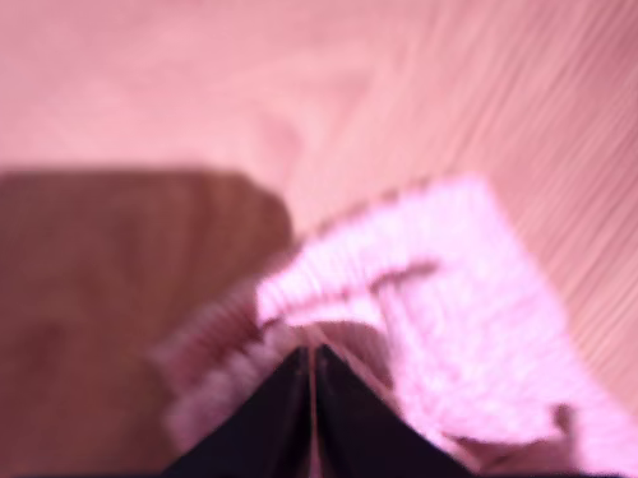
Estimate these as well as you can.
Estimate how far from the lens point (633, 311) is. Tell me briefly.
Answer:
Point (633, 311) is at a depth of 17.8 centimetres.
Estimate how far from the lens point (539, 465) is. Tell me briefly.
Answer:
Point (539, 465) is at a depth of 15.3 centimetres.
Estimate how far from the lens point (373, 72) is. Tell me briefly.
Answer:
Point (373, 72) is at a depth of 18.9 centimetres.
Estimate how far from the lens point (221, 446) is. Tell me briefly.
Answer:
Point (221, 446) is at a depth of 8.7 centimetres.
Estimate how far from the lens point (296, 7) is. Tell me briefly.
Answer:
Point (296, 7) is at a depth of 19.2 centimetres.
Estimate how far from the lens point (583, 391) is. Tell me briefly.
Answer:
Point (583, 391) is at a depth of 16.1 centimetres.
